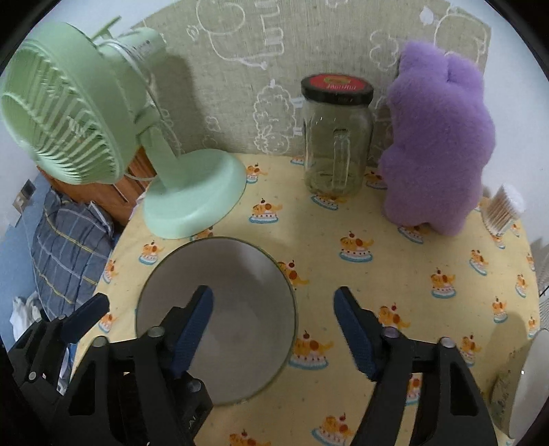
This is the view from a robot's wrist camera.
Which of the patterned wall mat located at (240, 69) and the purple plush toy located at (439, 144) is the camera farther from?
The patterned wall mat

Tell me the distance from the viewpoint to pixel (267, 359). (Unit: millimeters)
~120 mm

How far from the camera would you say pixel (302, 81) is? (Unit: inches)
~6.5 in

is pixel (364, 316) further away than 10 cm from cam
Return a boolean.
False

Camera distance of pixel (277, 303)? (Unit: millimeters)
~142 mm

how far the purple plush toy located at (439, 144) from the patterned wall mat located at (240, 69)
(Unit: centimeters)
~25.3 cm

